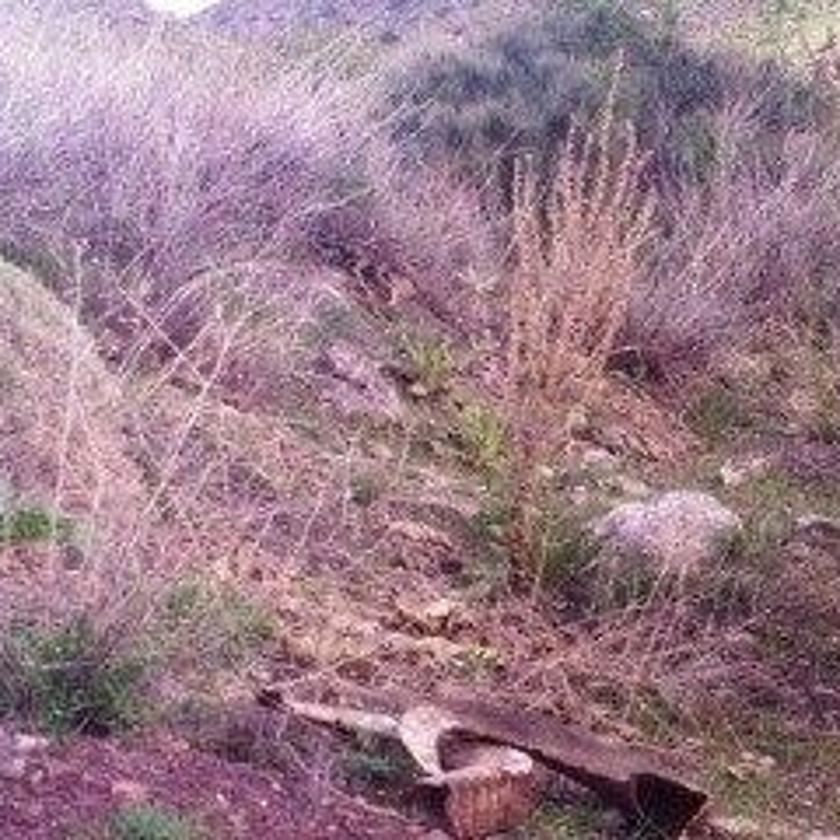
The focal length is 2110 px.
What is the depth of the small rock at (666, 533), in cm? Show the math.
Edges: (599, 556), (741, 519)
Real span ≈ 24.9 cm
Span in pixels = √((741 - 599)² + (556 - 519)²) = 147 px
Depth = focal length × real span / span in pixels = 2110 × 24.9 / 147 = 357.4 cm
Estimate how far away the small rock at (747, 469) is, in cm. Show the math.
Edges: (719, 479), (770, 457)
Real span ≈ 10.4 cm
Span in pixels = √((770 - 719)² + (479 - 457)²) = 56 px
Depth = focal length × real span / span in pixels = 2110 × 10.4 / 56 = 391.9 cm
